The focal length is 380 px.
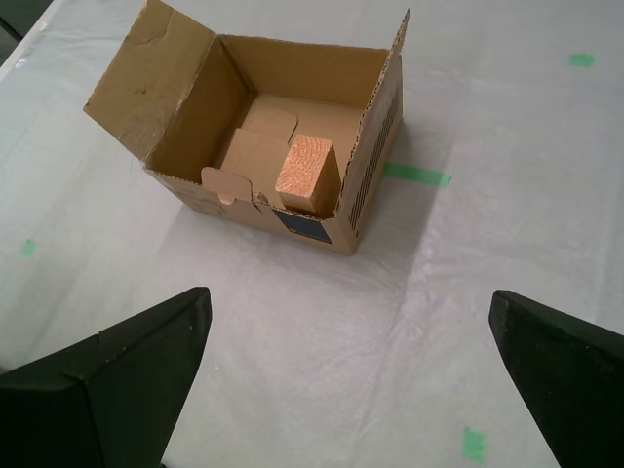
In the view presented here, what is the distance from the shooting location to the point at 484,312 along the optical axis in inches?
13.30

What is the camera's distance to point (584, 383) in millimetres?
74

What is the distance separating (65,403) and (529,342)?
3.66 inches

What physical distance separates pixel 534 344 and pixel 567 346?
10mm

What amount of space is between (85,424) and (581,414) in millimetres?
90

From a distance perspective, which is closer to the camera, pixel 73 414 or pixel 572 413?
pixel 73 414

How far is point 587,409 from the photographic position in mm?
73

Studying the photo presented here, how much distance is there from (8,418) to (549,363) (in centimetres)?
9.6

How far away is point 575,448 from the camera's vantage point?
7.7 cm

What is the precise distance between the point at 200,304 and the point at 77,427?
0.04m

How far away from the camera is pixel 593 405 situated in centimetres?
7.2

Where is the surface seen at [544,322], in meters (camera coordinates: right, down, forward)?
(0.050, 0.019, 0.084)

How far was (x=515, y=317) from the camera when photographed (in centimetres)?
9.4

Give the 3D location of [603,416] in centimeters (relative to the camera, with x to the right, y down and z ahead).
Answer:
(5.3, 3.4, 7.0)

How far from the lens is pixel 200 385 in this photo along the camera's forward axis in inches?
14.99

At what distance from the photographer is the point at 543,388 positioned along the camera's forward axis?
0.09 m

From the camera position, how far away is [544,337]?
84mm

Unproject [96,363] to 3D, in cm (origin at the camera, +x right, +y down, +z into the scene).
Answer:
(-3.8, 2.1, 6.3)
